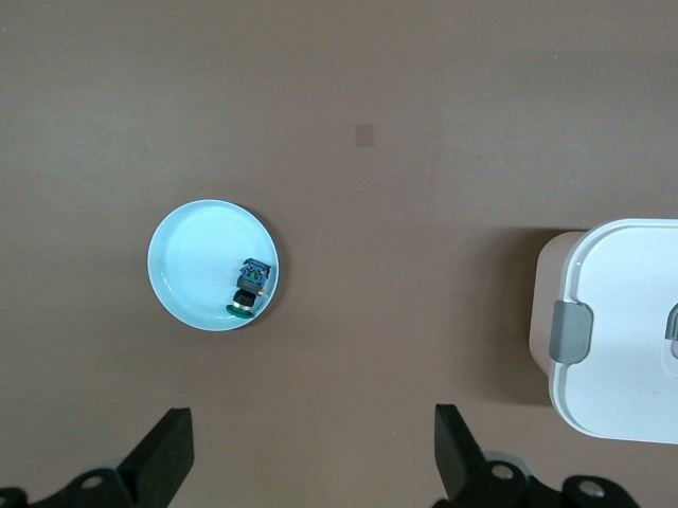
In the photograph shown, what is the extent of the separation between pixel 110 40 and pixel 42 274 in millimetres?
351

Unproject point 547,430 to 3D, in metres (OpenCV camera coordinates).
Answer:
(0.300, 0.251, 0.595)

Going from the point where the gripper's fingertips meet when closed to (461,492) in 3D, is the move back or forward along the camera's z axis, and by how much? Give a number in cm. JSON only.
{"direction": "back", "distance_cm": 6.8}

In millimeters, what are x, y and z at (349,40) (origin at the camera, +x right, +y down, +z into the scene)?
(9, -288, 539)

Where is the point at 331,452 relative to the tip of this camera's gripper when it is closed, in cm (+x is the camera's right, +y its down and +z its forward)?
(-0.7, 23.2, 45.5)

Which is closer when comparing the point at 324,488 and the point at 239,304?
the point at 239,304

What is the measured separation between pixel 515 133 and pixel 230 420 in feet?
1.903

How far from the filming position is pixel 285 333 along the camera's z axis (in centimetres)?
59.8

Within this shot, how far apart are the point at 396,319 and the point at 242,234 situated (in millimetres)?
249

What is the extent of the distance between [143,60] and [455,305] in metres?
0.547

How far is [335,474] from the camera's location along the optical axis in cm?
62.4

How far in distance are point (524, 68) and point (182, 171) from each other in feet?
1.579

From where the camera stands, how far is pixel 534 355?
0.555m

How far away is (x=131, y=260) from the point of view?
596mm

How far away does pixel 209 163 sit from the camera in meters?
0.571

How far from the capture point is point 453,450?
0.398 feet

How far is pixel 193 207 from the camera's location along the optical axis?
0.568 metres

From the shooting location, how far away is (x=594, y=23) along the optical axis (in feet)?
1.706

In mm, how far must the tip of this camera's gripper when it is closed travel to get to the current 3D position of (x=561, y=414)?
389

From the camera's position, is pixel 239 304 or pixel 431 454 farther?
pixel 431 454

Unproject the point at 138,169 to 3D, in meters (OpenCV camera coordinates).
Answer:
(-0.289, -0.126, 0.577)

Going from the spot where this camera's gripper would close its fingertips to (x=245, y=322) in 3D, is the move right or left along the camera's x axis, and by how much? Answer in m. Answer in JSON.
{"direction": "left", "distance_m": 0.126}

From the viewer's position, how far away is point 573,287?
0.417 m

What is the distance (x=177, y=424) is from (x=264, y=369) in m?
0.487

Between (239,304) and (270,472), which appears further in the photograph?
(270,472)
